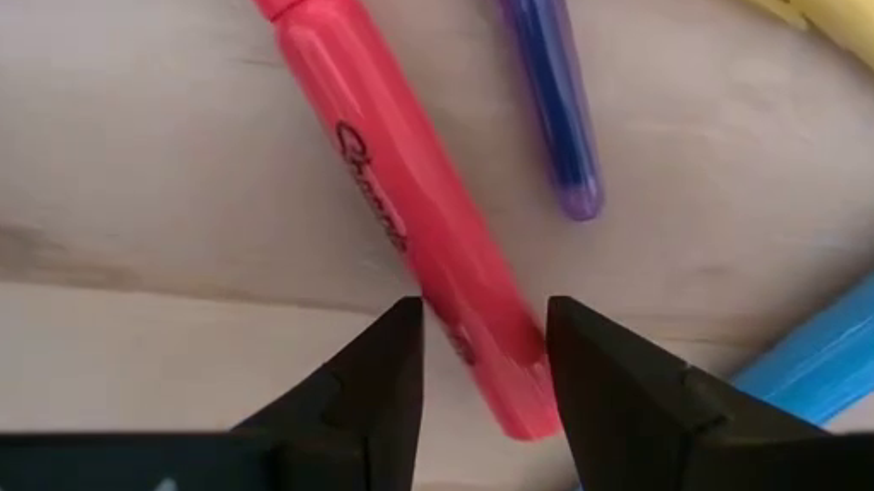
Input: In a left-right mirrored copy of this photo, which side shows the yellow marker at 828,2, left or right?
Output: left
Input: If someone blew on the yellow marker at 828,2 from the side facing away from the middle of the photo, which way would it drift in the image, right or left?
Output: left
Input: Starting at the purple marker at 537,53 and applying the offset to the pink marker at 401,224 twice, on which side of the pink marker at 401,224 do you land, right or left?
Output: left
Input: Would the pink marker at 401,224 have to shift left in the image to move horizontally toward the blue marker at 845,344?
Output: no
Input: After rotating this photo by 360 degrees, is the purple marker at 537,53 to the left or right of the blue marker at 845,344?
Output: left
